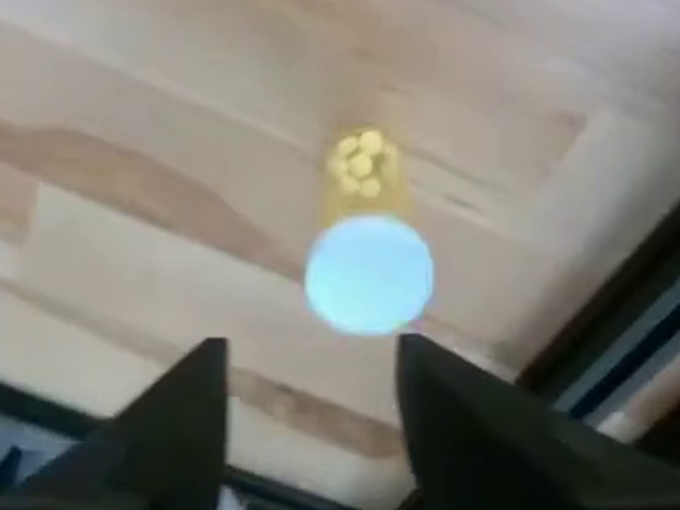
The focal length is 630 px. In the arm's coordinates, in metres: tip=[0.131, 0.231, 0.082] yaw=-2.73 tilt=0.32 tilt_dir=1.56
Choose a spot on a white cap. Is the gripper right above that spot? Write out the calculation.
White cap: pixel (370, 257)
Going straight down, the gripper lands at: (337, 256)
Gap right in the image ~ 0.008 m
Gap up in the image ~ 0.000 m
Image right, in the arm's axes = (cos(yaw), sin(yaw)) = (cos(-2.73), sin(-2.73)) = (-0.916, -0.400)
Image up, in the arm's axes = (-sin(yaw), cos(yaw)) = (0.400, -0.916)
Move = gap right * image right + gap up * image up = 0.008 * (-0.916, -0.400) + 0.000 * (0.400, -0.916) = (-0.007, -0.003) m
Goal = tip + move = (0.131, 0.231) + (-0.007, -0.003) = (0.124, 0.228) m
Distance to move = sqrt((-0.007)**2 + (-0.003)**2) = 0.008 m
Lined up (within 0.02 m)? 0.008 < 0.02, so yes
